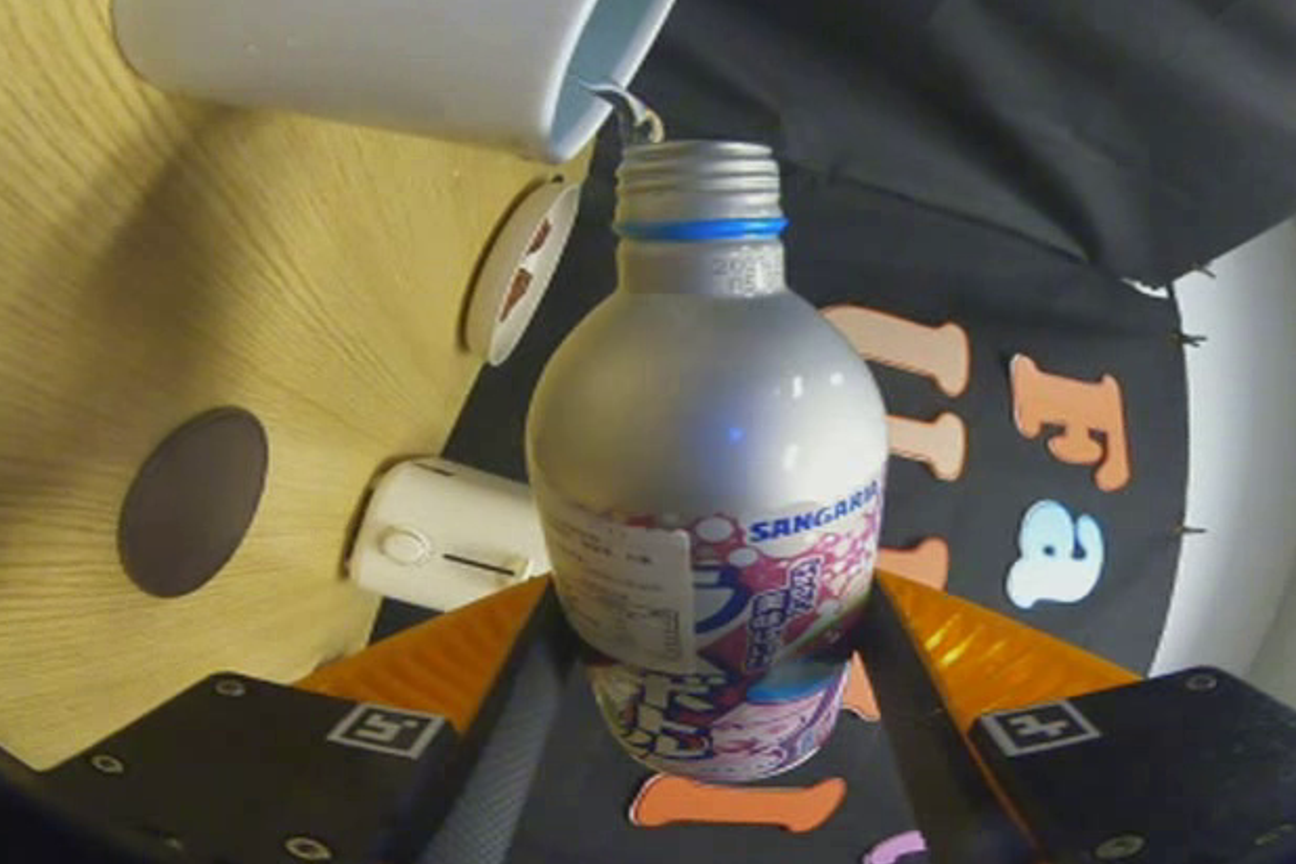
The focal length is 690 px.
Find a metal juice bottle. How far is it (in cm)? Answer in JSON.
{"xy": [703, 401], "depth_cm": 10.0}
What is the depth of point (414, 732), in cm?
7.3
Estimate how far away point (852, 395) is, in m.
0.110
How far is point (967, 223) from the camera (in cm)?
104.7
